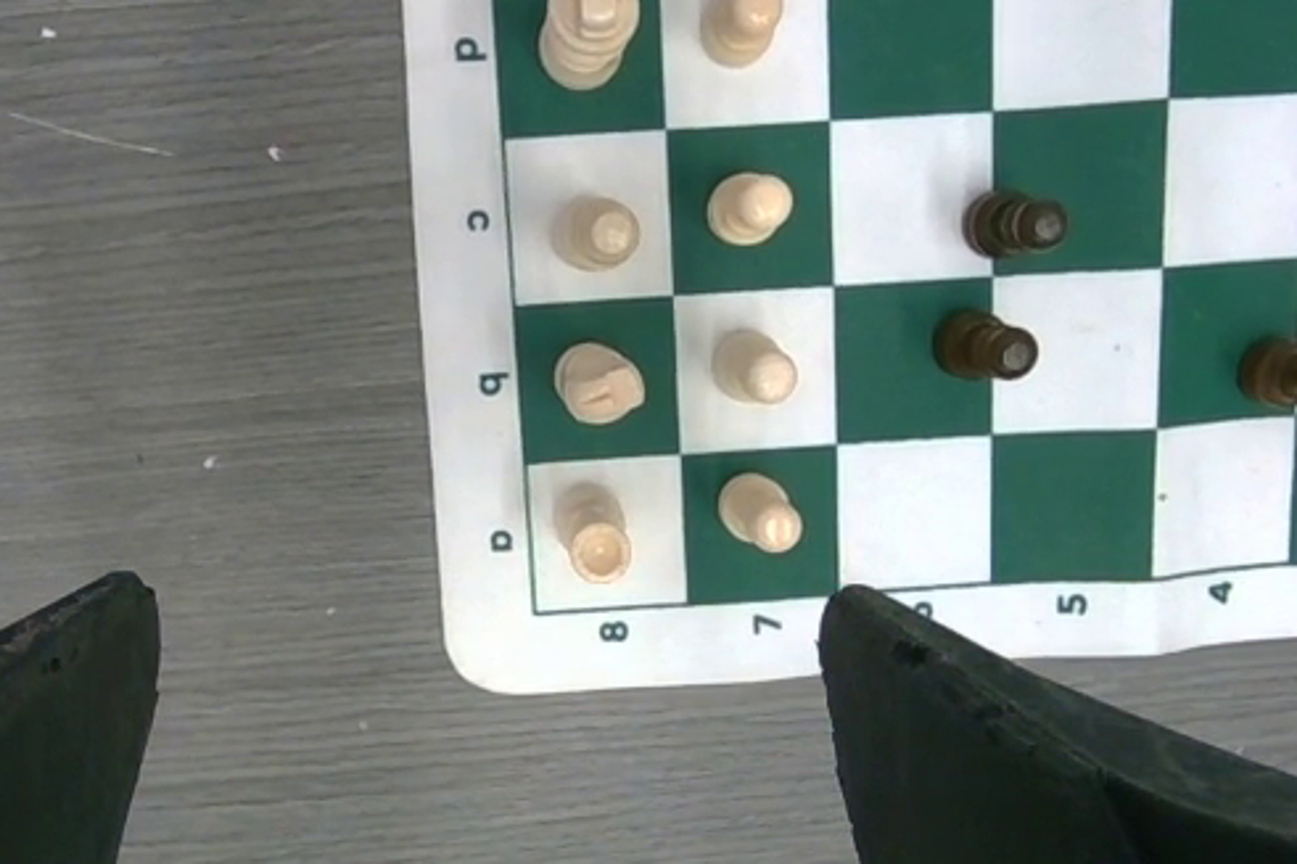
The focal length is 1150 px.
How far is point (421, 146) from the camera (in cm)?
25.6
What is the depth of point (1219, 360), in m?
0.265
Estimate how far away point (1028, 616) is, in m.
0.276
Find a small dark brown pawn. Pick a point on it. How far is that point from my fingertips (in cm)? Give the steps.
Where the fingertips would meet: at (485, 601), depth ≈ 14.9 cm
Small dark brown pawn: at (983, 350), depth ≈ 24.6 cm
Ahead = object depth - fingertip depth = 24.6 - 14.9 = 9.7 cm
Right of the fingertips ≈ 10.6 cm
Down from the fingertips ≈ -4.3 cm
Straight-line distance = √(ahead² + right² + down²) = √(9.7² + 10.6² + (-4.3)²) = 15.0 cm
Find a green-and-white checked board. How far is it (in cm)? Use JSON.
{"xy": [1240, 33], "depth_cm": 25.2}
